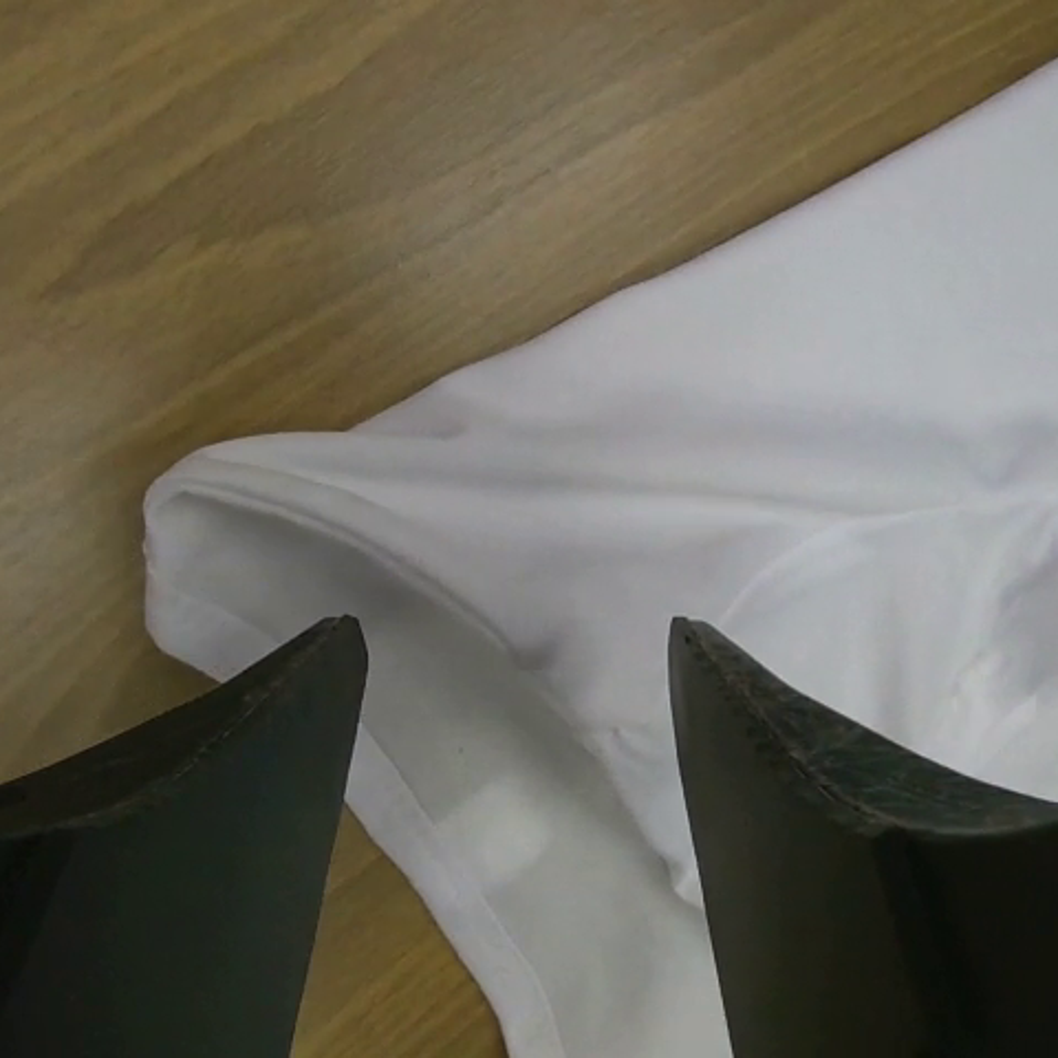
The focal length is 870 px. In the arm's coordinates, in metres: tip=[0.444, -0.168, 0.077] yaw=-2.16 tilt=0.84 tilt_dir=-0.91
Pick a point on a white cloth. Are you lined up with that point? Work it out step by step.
White cloth: at (918, 439)
Going straight down, the gripper lands at: (443, 586)
Error right in the image ≈ 0.139 m
Error up in the image ≈ 0.034 m
Image right, in the arm's axes = (cos(yaw), sin(yaw)) = (cos(-2.16), sin(-2.16)) = (-0.556, -0.831)
Image up, in the arm's axes = (-sin(yaw), cos(yaw)) = (0.831, -0.556)
Move = error right · image right + error up · image up = 0.139 · (-0.556, -0.831) + 0.034 · (0.831, -0.556) = (-0.049, -0.134) m
Goal = tip + move = (0.444, -0.168) + (-0.049, -0.134) = (0.395, -0.302) m
Distance to move = √((-0.049)² + (-0.134)²) = 0.143 m
Lined up (within 0.02 m)? 0.143 ≥ 0.02, so no
